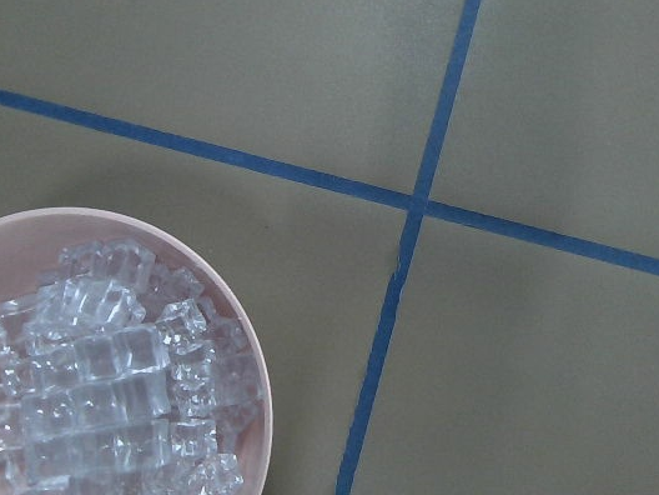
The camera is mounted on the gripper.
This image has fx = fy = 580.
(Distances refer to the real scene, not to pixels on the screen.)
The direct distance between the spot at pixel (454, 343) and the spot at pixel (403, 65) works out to 18.1 cm.
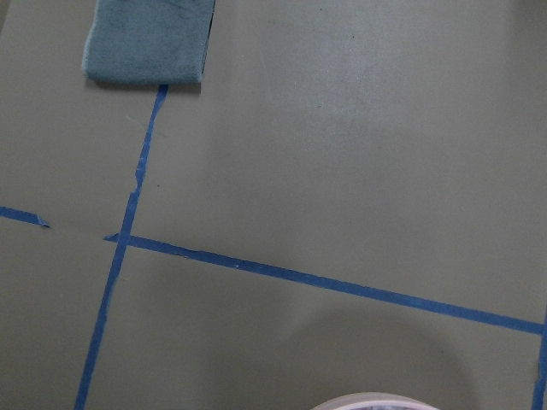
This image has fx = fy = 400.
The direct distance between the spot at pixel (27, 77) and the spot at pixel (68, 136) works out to 7.9 cm.
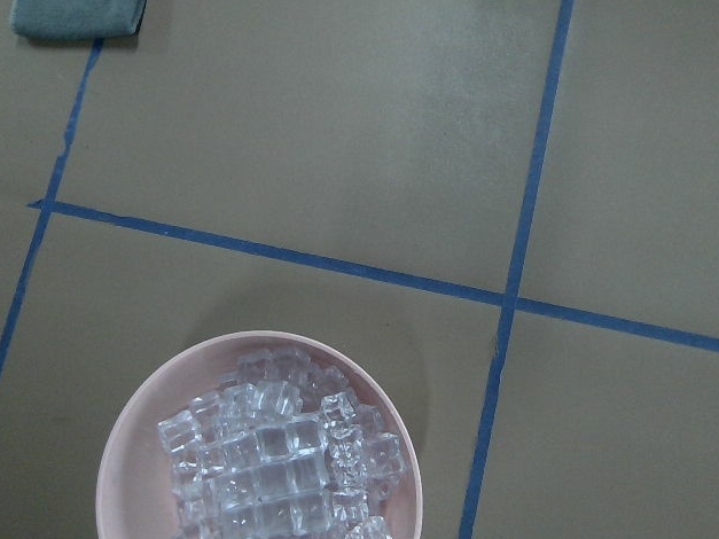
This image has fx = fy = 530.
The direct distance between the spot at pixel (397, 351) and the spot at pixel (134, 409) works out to 19.3 cm.
